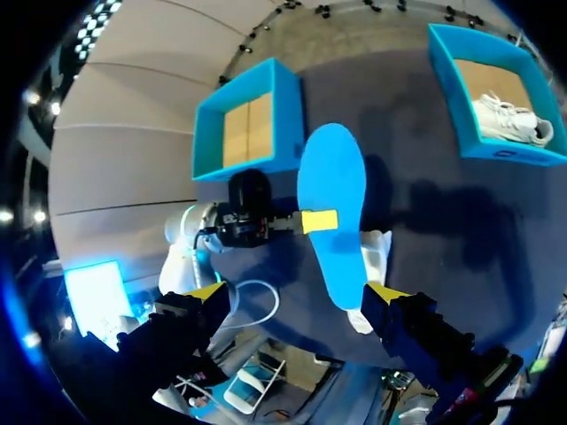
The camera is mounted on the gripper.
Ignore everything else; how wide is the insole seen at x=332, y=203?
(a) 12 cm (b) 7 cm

(b)

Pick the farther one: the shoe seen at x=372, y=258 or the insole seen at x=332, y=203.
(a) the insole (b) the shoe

(b)

